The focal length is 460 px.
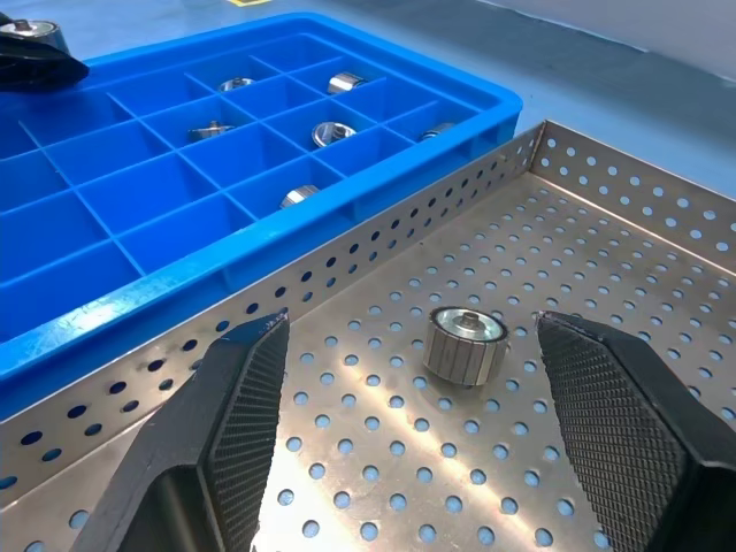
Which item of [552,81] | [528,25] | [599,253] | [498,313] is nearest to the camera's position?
[498,313]

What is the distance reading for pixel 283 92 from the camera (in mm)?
377

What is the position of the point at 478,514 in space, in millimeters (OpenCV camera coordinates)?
(48, 97, 182)

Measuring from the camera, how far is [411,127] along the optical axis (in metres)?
0.344

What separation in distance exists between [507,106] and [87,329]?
0.285 meters

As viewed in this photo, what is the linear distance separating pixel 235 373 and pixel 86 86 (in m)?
0.336

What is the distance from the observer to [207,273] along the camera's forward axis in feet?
0.605

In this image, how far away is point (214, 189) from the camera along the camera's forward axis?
0.258 m

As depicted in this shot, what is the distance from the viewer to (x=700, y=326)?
25.9cm

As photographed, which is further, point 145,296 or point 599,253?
point 599,253

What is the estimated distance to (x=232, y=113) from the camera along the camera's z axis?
13.29 inches

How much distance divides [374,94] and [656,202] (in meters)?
0.225

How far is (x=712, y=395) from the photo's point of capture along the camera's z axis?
22.6cm

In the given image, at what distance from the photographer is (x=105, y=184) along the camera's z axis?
0.253 m

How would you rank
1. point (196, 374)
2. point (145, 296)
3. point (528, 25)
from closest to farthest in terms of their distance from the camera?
point (196, 374) → point (145, 296) → point (528, 25)

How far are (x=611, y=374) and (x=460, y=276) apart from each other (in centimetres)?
20.4

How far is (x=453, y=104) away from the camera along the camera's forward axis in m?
0.348

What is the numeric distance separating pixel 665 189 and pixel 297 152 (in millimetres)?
242

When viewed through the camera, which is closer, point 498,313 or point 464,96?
point 498,313

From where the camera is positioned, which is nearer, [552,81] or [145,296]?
[145,296]

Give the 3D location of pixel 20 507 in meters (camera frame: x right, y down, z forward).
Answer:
(-0.132, 0.091, 0.176)

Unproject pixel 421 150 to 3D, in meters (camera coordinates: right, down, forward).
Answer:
(0.036, -0.072, 0.263)

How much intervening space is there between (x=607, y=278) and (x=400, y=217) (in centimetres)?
13.9
